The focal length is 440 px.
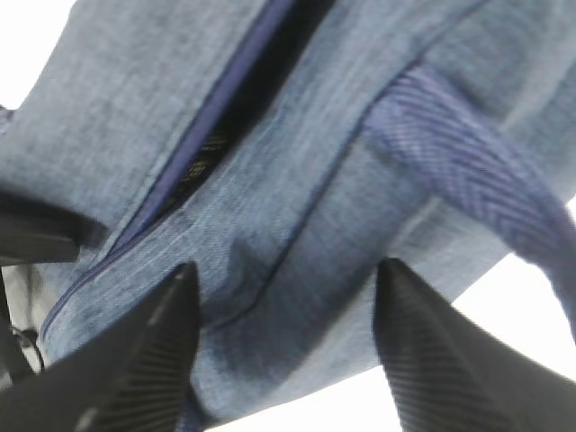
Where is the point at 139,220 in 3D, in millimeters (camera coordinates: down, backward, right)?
(7, -145, -49)

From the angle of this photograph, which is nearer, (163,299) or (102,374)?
(102,374)

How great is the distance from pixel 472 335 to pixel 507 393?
0.74 inches

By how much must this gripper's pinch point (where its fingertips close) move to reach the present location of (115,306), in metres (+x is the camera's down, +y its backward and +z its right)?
(0.011, -0.029, -0.058)

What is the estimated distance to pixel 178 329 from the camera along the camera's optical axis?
0.326ft

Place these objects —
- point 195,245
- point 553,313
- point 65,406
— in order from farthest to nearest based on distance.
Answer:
point 553,313 > point 195,245 > point 65,406

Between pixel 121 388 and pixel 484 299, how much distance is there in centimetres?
22.2

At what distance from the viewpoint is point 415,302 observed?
0.093 metres

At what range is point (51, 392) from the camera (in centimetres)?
6.4

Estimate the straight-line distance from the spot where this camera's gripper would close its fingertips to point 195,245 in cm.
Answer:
3.6

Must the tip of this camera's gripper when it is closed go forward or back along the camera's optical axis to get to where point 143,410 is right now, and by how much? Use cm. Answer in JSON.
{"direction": "back", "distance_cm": 4.3}

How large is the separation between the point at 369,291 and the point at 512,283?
5.74 inches

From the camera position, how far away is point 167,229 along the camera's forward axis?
144 millimetres

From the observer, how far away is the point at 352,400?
279mm

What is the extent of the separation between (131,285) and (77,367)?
0.261 ft

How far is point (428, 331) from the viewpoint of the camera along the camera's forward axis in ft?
0.276

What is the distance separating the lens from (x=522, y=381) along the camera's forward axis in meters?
0.067

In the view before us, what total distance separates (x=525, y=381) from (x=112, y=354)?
6.6 cm

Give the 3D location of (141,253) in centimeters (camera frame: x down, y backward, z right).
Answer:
(1.8, -14.7, -4.9)

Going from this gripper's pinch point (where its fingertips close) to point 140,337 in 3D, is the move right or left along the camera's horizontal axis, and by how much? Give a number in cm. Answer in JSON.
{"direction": "left", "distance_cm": 2.6}

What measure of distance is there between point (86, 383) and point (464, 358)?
0.196 feet

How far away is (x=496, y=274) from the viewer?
9.53 inches

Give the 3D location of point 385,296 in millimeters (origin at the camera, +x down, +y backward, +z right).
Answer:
(24, -108, 23)

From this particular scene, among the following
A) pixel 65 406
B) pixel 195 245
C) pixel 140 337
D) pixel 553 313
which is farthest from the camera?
pixel 553 313

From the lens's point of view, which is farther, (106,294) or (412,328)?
(106,294)

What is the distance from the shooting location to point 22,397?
0.063 meters

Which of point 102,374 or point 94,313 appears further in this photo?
point 94,313
